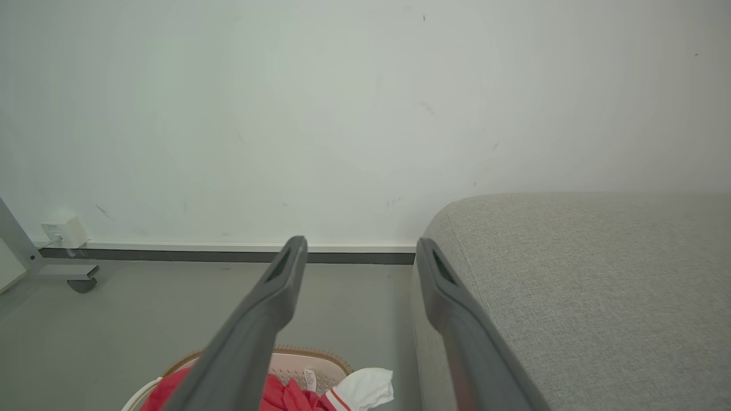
What's the camera depth reading for the spot at [196, 23]? Looks like 53.3 cm.
What's the depth to the spot at [236, 56]? Estimated at 56.3 cm.
Next, the distance between the spot at [659, 301] and the spot at [236, 56]. Estimated: 74.9 cm.
Who is nearer to the camera, the spot at [515, 270] or the spot at [524, 56]? The nearer one is the spot at [515, 270].
Estimate, in the real 3D scene, the distance from the spot at [280, 381] to the spot at [513, 191]. About 66.7 cm, straight-line.
distance camera the spot at [659, 301] 22.2 cm.
i need the depth for the spot at [280, 381] Its depth is about 46.1 cm.
